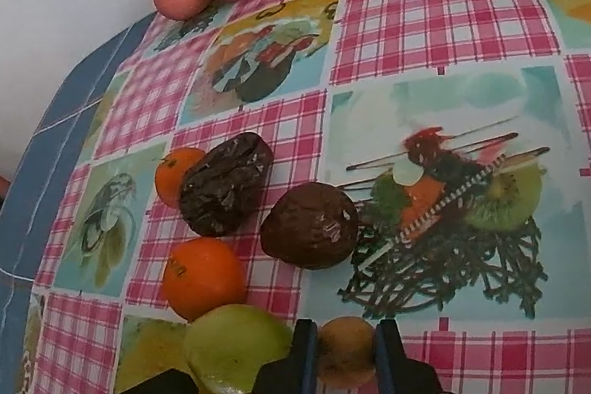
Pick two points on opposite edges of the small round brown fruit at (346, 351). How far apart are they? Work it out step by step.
True span ≈ 2.5 cm
Endpoints: (346, 316), (346, 389)
Span in the image = 389 − 316 = 73 px
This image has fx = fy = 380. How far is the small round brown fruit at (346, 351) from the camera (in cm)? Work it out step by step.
Distance = focal length × true span ÷ span in the image = 380 × 2.5 ÷ 73 = 13.0 cm
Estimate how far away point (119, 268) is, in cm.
22.1
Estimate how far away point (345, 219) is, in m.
0.143
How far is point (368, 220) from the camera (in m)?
0.163
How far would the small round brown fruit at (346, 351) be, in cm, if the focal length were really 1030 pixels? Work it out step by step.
Distance = focal length × true span ÷ span in the image = 1030 × 2.5 ÷ 73 = 35.3 cm
